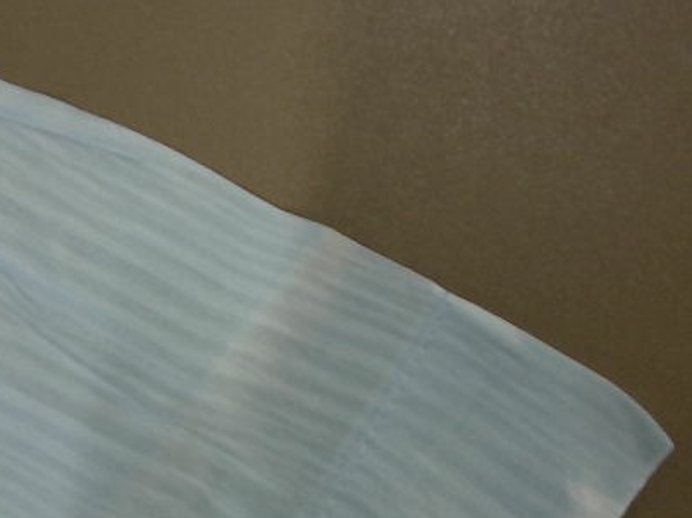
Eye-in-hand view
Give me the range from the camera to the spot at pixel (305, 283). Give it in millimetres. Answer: Roughly 161 millimetres.
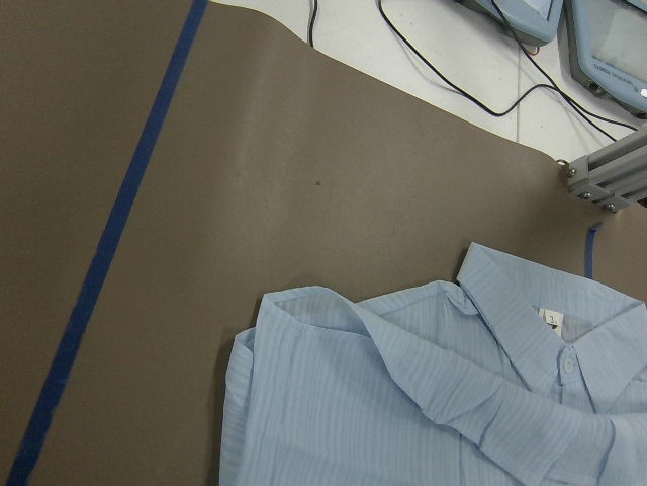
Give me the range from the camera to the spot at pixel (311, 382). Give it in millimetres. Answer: Roughly 303 millimetres.
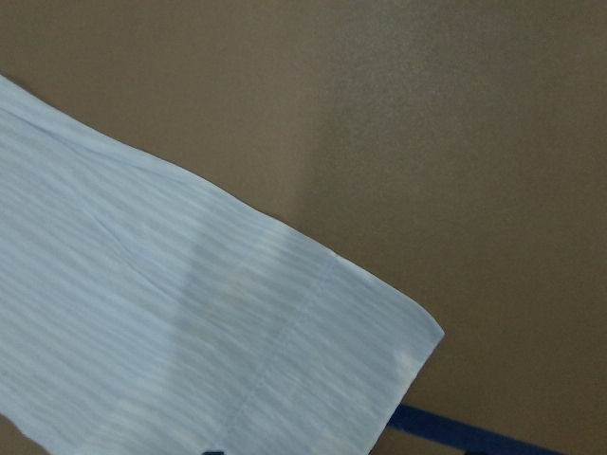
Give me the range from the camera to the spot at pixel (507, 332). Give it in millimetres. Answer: Roughly 170 millimetres.
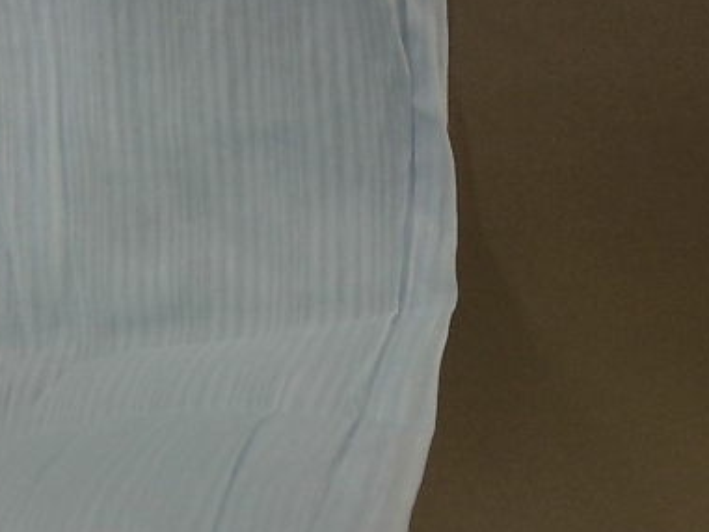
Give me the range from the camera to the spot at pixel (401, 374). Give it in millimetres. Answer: Roughly 258 millimetres.
